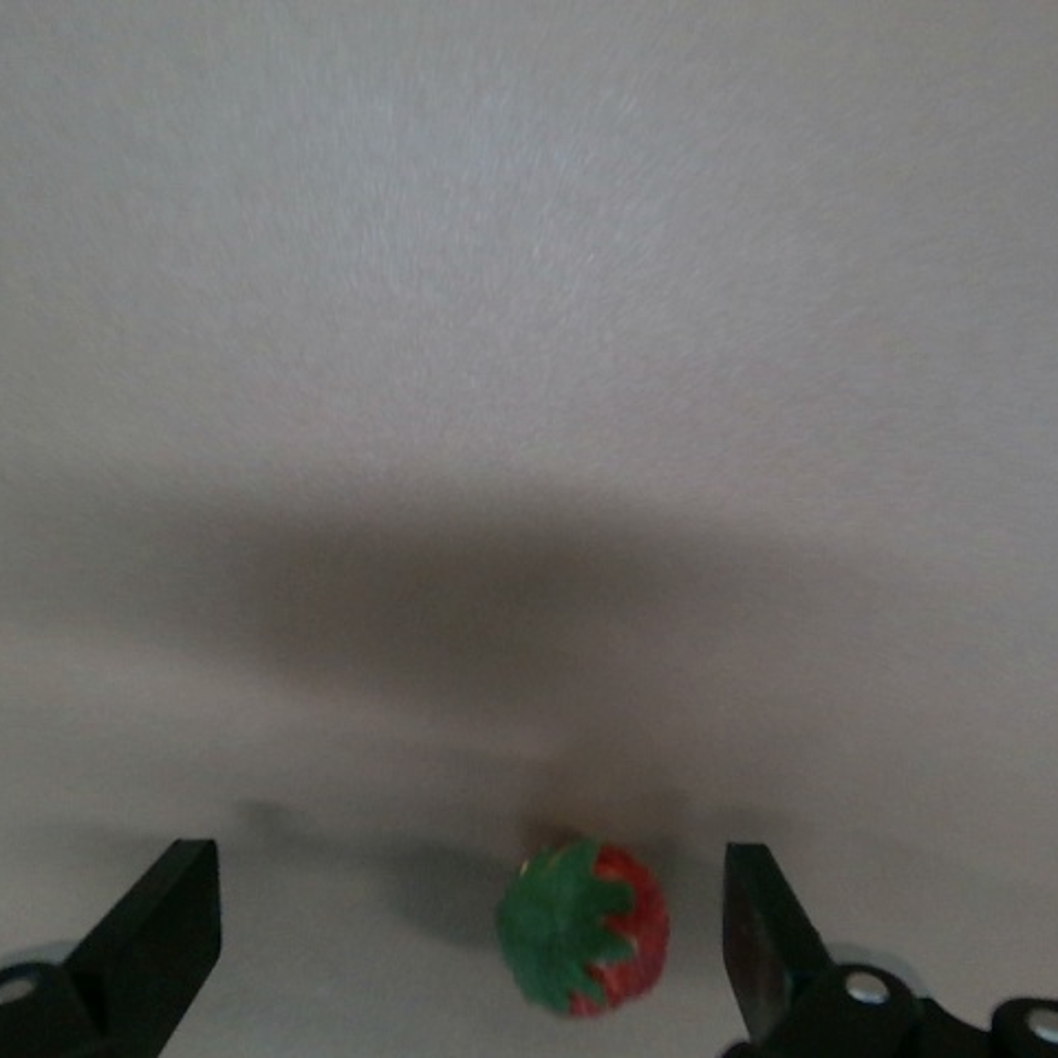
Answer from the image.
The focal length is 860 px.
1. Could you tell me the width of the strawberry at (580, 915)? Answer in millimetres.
Something like 30 mm.
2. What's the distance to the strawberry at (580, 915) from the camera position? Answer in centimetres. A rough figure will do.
Roughly 15 cm from the viewpoint.
